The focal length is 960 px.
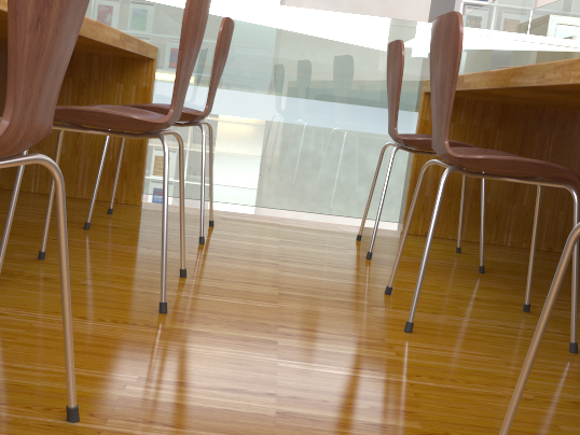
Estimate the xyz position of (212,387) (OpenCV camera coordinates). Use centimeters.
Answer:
(-12, 27, 152)

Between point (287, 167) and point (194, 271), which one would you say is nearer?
point (194, 271)

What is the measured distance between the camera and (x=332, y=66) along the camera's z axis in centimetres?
378

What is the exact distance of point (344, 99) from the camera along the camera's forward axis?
3798mm

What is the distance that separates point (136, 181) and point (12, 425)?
2449 millimetres

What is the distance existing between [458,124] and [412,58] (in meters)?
0.31

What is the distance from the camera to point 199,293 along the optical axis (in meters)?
2.22

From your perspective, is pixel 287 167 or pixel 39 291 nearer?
pixel 39 291

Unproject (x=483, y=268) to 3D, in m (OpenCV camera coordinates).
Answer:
(0.61, 0.16, 3.06)

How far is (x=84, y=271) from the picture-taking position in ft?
7.51

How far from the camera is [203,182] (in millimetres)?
2943

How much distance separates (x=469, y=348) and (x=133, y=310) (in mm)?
708

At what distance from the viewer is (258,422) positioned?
1.38m

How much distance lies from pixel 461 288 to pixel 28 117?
6.33 feet

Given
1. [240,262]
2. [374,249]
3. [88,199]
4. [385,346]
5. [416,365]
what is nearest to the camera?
[416,365]

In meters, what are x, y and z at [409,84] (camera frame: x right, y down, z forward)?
(0.46, -0.52, 3.81)

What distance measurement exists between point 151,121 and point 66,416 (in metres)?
0.82

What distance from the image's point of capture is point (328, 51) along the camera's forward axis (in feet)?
12.4

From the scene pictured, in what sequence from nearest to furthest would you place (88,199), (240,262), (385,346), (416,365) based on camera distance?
1. (416,365)
2. (385,346)
3. (240,262)
4. (88,199)

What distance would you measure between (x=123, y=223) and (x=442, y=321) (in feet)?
4.27

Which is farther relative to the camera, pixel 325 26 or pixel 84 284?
pixel 325 26

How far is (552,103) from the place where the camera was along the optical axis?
3274mm

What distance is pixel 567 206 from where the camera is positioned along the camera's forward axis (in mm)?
3824
